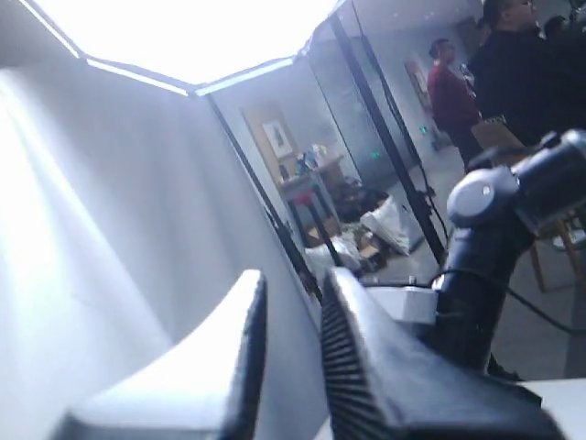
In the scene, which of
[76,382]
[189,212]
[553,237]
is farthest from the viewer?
[553,237]

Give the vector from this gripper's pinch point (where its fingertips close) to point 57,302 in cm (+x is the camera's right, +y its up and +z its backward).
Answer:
(-37.3, -13.3, -60.6)

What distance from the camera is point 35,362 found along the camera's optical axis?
0.672 metres

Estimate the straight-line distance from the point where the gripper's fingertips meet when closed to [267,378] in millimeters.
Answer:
52

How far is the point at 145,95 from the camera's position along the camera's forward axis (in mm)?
1006

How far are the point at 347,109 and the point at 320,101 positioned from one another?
0.271 meters

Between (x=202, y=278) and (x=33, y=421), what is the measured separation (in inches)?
15.32

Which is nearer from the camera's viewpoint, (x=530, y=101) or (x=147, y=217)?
(x=147, y=217)

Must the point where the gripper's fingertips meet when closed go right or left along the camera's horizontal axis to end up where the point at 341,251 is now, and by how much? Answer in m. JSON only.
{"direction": "right", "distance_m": 0.358}

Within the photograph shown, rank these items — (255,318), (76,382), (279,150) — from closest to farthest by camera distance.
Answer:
(255,318), (76,382), (279,150)

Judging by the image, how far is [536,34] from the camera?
6.619 ft

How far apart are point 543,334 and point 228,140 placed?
5.286 ft

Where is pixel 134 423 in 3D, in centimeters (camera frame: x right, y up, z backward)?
(-1.9, -2.7, -5.5)

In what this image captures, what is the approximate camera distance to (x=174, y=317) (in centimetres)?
87.5

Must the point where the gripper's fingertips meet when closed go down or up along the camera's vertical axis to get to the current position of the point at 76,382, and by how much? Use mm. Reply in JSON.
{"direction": "down", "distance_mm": 251}

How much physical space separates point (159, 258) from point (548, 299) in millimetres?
1957

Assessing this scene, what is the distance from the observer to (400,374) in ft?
0.220

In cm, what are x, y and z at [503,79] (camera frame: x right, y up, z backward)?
(98.5, 55.5, -210.6)

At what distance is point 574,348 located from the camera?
175.1cm

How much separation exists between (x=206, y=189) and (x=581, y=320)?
172.1 centimetres

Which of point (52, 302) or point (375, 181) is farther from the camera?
point (375, 181)

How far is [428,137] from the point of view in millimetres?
4636

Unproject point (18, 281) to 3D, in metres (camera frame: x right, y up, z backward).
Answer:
(-0.414, -0.126, -0.696)

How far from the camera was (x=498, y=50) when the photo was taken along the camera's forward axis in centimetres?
209.6

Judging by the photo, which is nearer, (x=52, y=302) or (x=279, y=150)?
(x=52, y=302)

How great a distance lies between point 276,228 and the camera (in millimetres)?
1149

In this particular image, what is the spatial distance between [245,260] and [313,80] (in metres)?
3.459
